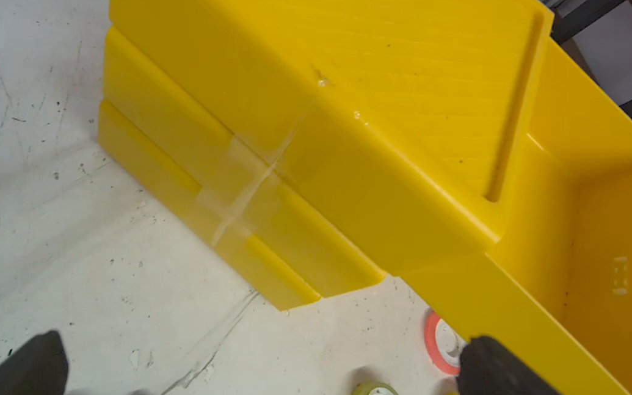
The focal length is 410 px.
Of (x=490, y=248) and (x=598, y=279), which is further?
(x=598, y=279)

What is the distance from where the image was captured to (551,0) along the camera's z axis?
0.771 m

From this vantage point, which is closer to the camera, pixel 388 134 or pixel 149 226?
pixel 388 134

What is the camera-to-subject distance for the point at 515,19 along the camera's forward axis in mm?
257

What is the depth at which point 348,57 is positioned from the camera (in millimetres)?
178

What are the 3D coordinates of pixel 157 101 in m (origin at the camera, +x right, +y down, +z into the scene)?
(-0.089, -0.051, 0.218)

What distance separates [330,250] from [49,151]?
0.241 meters

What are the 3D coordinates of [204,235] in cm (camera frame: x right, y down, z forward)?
(-8.9, 2.6, 32.6)

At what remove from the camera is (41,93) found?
0.318m

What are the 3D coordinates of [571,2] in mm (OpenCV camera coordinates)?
(454, -332, 751)

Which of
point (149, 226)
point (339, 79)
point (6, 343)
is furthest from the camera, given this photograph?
point (149, 226)

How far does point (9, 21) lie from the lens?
0.320 m

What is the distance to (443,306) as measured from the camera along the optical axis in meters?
0.229

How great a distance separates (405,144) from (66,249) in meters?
0.262

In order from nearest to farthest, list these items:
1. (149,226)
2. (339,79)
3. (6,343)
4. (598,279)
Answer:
(339,79)
(6,343)
(598,279)
(149,226)

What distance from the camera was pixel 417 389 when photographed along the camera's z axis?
15.93 inches

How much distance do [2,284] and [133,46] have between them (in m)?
0.193

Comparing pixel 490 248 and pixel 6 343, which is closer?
pixel 490 248

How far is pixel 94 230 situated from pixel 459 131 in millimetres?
269

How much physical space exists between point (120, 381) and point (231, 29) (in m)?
0.249

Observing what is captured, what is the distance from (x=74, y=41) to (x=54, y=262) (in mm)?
189

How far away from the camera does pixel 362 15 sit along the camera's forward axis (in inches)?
7.59

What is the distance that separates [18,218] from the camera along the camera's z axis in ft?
0.944
